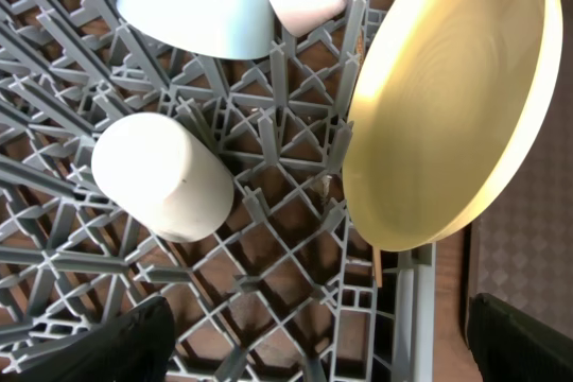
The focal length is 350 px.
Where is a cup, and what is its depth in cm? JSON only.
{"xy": [160, 174], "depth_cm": 19.3}
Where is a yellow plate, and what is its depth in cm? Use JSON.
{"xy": [459, 72], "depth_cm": 20.1}
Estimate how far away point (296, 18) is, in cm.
26.8
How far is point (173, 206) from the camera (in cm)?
20.2
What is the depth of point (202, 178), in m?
0.21
